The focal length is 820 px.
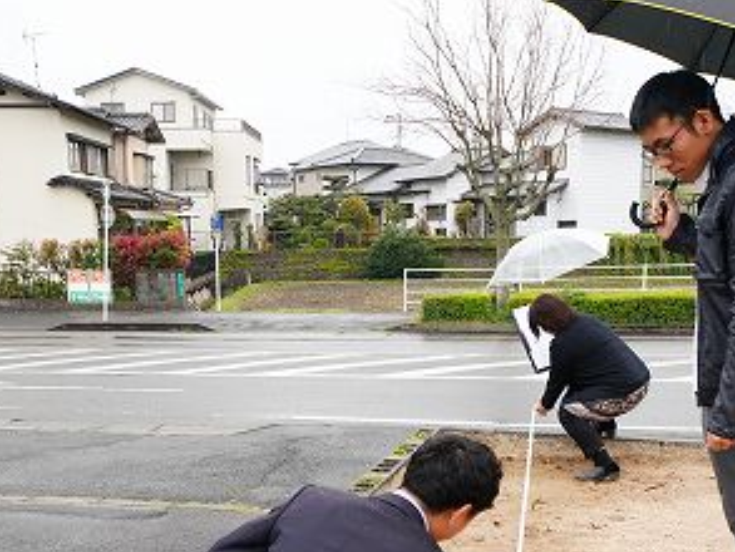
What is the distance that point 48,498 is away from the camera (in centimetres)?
551

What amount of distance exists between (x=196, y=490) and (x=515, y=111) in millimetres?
19917

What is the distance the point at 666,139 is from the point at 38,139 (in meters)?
28.1

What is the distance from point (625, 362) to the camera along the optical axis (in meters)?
5.86

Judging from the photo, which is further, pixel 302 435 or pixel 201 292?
pixel 201 292

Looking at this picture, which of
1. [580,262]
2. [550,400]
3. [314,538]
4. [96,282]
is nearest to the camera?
[314,538]

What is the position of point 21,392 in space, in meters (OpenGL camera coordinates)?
(-4.57, -1.57, -10.81)

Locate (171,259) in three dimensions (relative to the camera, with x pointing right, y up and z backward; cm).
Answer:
(-563, 40, -2394)

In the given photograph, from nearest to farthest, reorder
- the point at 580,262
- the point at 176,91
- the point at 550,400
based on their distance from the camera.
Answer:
the point at 550,400 → the point at 580,262 → the point at 176,91

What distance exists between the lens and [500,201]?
23884mm

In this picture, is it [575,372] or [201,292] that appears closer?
[575,372]

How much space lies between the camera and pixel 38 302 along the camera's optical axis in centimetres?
2388

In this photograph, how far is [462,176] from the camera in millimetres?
45596

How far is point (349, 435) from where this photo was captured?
7.62m

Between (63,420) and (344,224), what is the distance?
3165 cm

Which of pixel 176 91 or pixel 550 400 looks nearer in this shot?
pixel 550 400

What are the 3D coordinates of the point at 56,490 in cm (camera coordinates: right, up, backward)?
(-227, -157, -588)

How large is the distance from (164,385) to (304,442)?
15.2 feet

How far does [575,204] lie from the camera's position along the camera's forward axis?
3833 cm

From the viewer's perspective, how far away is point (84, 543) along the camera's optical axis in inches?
180

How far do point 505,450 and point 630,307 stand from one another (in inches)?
461

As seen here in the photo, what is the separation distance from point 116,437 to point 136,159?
30552 millimetres

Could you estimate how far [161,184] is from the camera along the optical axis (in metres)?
43.7
